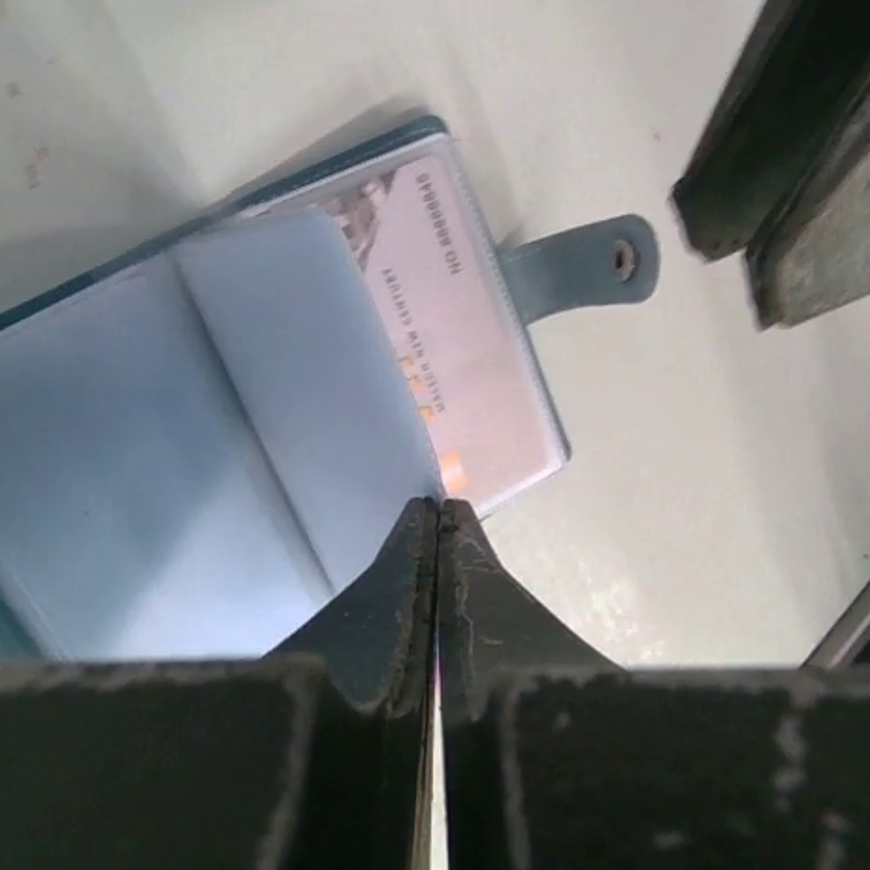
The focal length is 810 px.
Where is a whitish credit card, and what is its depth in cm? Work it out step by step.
Location: (400, 209)
Edge pixels: (354, 168), (493, 508)
Size in the image = √((493 - 354)² + (508 - 168)²) = 367 px
Real size ≈ 9.2 cm
Distance from the camera = focal length · real size / size in the image = 810 · 9.2 / 367 = 20.3 cm
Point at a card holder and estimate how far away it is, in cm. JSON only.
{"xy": [590, 266], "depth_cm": 20.7}
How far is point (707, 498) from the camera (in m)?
0.287
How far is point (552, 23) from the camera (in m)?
0.225
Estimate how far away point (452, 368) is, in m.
0.202
